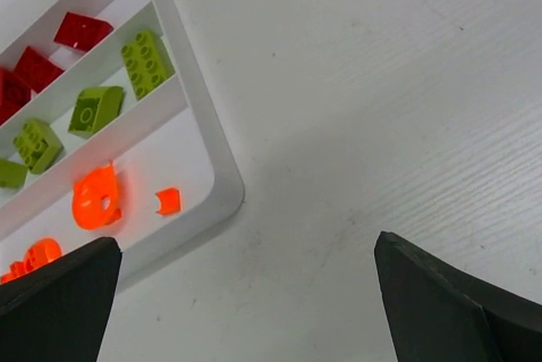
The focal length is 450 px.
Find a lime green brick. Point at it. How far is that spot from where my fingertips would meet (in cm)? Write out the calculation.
Where the fingertips would meet: at (246, 245), depth ≈ 14.9 cm
Lime green brick: at (39, 146), depth ≈ 38.9 cm
Ahead = object depth - fingertip depth = 38.9 - 14.9 = 24.0 cm
Right of the fingertips ≈ -18.9 cm
Down from the fingertips ≈ -5.4 cm
Distance = sqrt(ahead^2 + right^2 + down^2) = sqrt(24.0^2 + (-18.9)^2 + (-5.4)^2) = 31.0 cm
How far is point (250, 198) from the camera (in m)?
0.302
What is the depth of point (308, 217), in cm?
27.9
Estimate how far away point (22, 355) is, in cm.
9.1
